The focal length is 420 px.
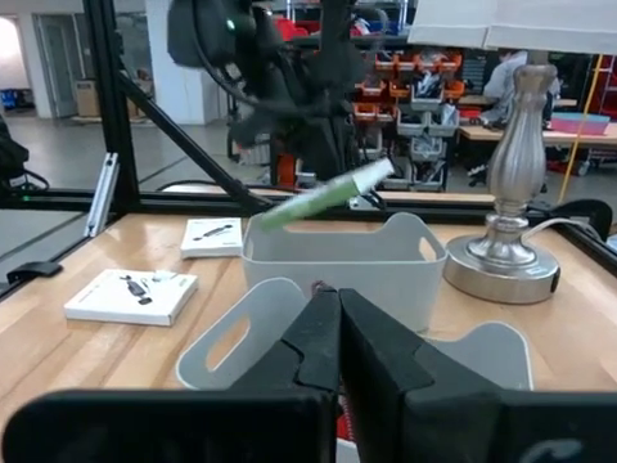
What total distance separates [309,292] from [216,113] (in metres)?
4.958

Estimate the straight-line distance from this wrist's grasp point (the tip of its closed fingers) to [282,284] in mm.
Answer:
238

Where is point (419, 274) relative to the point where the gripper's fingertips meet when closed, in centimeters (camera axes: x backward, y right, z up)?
(-27.6, 9.5, -2.0)

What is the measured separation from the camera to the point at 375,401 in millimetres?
70

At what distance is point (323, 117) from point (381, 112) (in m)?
1.897

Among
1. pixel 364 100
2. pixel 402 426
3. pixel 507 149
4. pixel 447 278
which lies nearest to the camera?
pixel 402 426

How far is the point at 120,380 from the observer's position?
1.132 ft

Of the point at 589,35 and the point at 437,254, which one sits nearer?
the point at 589,35

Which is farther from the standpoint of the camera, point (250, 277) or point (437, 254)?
point (437, 254)

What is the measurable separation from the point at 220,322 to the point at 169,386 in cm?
10.0

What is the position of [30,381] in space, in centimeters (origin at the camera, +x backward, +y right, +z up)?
(-34.1, -23.5, -12.7)

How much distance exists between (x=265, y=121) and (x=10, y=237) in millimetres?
2876

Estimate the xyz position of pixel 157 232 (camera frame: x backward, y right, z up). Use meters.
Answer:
(-0.648, -0.238, -0.001)

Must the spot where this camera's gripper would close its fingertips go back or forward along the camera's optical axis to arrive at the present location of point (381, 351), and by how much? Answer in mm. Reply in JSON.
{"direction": "back", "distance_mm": 40}

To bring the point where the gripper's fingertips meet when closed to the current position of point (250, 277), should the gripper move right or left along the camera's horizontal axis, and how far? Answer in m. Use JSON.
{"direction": "left", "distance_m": 0.061}

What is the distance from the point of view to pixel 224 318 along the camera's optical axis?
0.961 ft

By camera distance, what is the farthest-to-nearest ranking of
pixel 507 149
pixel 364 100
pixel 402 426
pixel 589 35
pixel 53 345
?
pixel 364 100 → pixel 507 149 → pixel 53 345 → pixel 589 35 → pixel 402 426

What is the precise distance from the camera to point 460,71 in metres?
2.099

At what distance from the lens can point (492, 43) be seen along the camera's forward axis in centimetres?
34.1

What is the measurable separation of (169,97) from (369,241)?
483.9 centimetres

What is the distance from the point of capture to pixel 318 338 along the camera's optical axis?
0.075m

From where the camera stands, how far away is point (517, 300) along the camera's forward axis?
46.3 cm

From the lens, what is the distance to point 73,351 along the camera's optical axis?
377 millimetres

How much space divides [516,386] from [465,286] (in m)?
0.228

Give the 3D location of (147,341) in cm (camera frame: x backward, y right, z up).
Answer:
(-39.4, -15.5, -10.6)

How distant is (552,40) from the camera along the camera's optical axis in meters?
0.328

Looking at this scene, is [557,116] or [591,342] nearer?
[591,342]
